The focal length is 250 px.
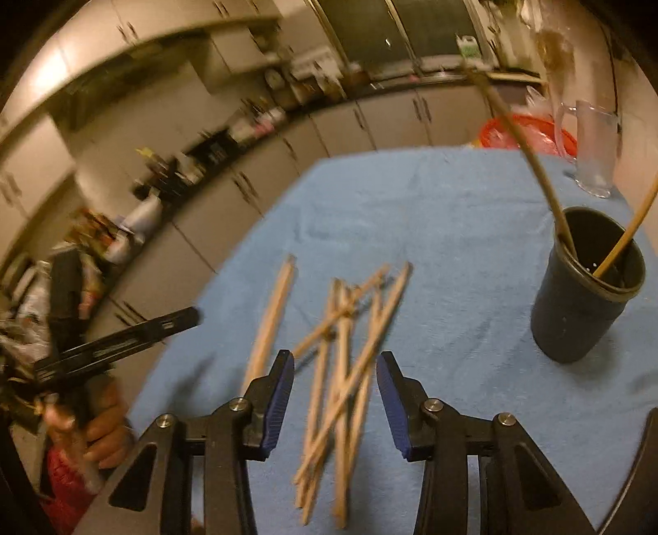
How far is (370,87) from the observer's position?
125.3cm

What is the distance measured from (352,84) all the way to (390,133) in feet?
1.798

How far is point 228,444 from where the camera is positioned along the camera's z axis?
2.41 inches

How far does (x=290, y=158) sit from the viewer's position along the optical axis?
1.315m

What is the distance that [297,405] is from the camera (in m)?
0.208

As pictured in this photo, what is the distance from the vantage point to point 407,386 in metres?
0.089

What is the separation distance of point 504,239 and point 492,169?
19.0 cm

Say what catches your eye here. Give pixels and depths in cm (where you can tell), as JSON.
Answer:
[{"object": "loose chopsticks", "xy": [341, 370], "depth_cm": 20.8}, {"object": "blue towel", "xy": [452, 230], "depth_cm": 27.7}, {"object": "clear glass pitcher", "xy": [592, 148]}, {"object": "dark cylindrical cup", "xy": [586, 288]}]

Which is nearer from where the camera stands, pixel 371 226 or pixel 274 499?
pixel 274 499

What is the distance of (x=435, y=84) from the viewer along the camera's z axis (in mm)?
900

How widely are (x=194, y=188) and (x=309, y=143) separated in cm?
85.9

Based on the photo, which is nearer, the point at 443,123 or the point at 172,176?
the point at 172,176

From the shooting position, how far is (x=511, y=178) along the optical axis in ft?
0.980

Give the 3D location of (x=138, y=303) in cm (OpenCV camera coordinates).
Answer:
(-73.5, 5.0, 75.1)

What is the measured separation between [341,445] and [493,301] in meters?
0.181

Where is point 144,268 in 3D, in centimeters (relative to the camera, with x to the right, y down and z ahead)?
(-71.2, -8.4, 76.1)

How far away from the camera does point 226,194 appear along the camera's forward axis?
1.023 meters

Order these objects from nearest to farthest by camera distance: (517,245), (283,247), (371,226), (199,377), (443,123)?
(517,245) → (199,377) → (371,226) → (283,247) → (443,123)
